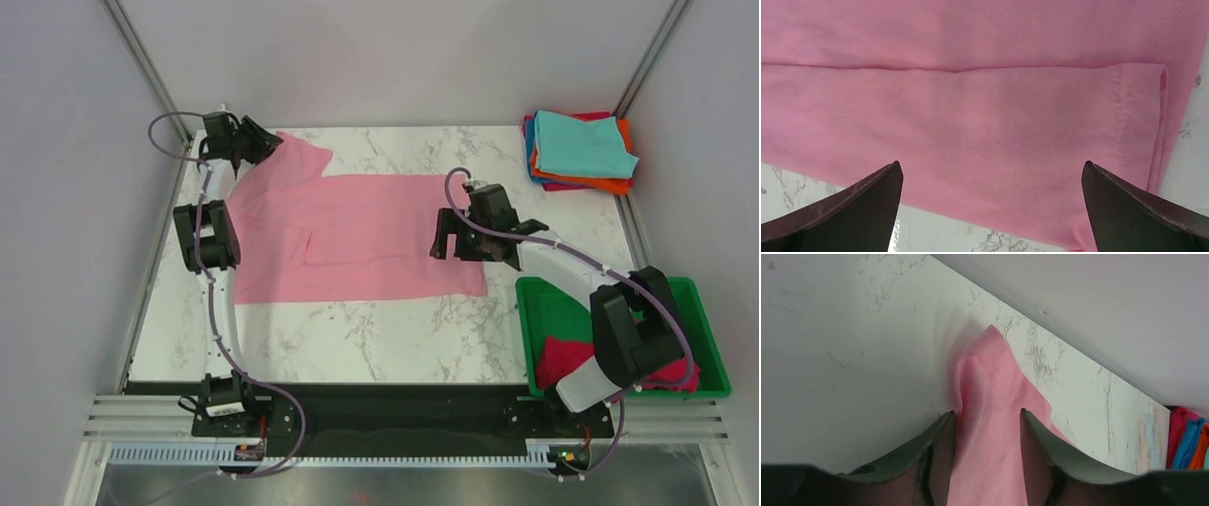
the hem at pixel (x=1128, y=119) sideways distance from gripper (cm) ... right by 7.8
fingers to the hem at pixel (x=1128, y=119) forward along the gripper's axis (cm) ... 4.1
